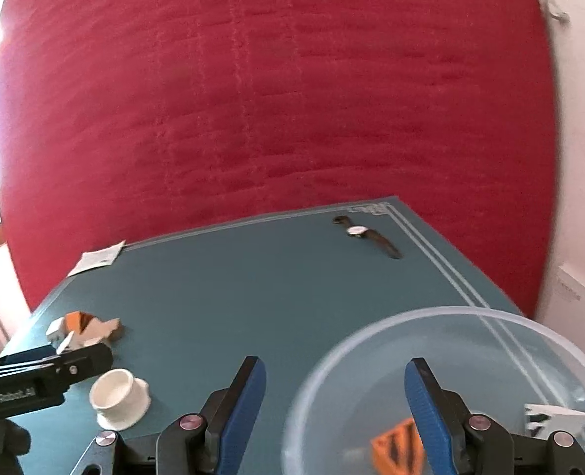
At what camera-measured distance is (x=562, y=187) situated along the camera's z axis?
599 millimetres

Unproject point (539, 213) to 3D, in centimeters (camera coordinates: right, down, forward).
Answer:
(65.7, -9.6, 63.3)

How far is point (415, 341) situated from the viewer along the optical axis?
0.221 meters

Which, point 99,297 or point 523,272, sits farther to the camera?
point 523,272

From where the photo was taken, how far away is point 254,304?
13.64 inches

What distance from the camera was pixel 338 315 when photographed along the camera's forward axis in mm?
302

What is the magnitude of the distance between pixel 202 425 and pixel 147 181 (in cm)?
67.4

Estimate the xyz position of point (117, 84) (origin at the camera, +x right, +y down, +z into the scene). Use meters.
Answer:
(-0.415, -0.368, 0.563)

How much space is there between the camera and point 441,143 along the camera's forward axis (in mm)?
594

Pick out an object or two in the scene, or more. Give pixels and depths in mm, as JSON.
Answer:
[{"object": "white striped block", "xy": [555, 420], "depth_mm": 107}, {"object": "orange wedge", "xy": [397, 467], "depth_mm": 119}, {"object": "teal table", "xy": [244, 294], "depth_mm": 371}]

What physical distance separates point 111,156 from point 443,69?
0.763m

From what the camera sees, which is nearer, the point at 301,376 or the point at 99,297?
the point at 301,376

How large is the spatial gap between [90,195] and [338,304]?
678 millimetres

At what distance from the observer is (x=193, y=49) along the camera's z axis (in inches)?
21.43

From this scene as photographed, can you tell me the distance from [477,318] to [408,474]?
15.1 centimetres

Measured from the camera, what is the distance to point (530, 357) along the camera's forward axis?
0.178m

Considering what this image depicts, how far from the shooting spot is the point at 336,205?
25.03 inches

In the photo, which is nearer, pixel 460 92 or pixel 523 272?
pixel 460 92
